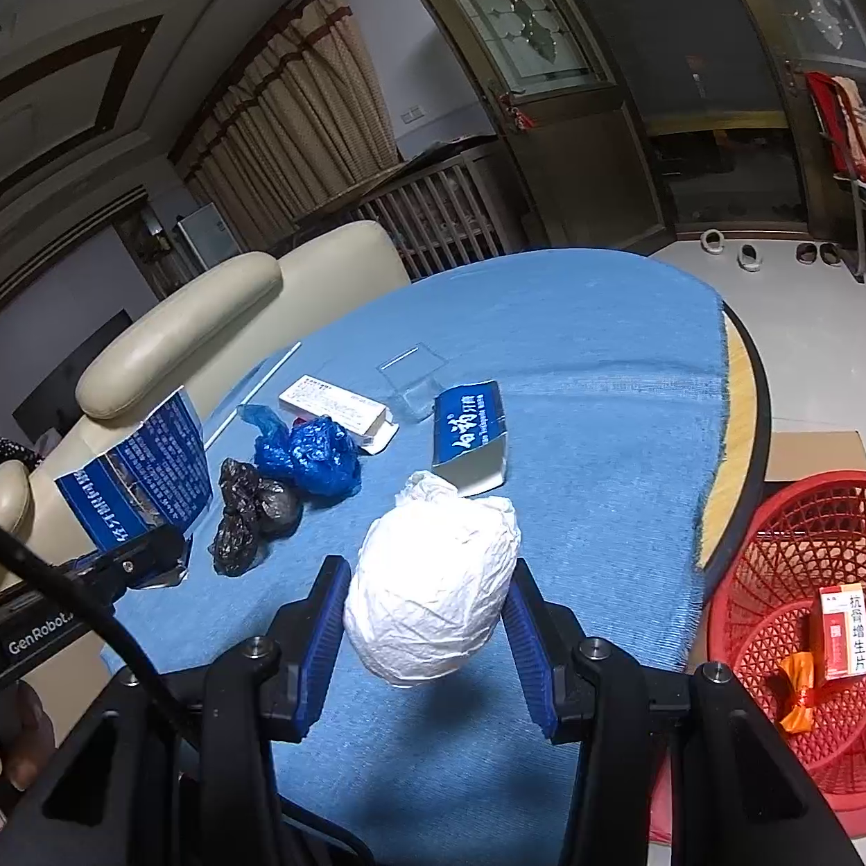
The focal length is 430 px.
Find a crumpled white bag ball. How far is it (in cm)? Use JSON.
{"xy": [435, 589], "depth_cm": 10.0}
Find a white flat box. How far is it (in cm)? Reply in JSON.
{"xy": [338, 408], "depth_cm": 40.4}
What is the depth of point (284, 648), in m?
0.078
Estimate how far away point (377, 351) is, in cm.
60.8
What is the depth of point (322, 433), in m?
0.355
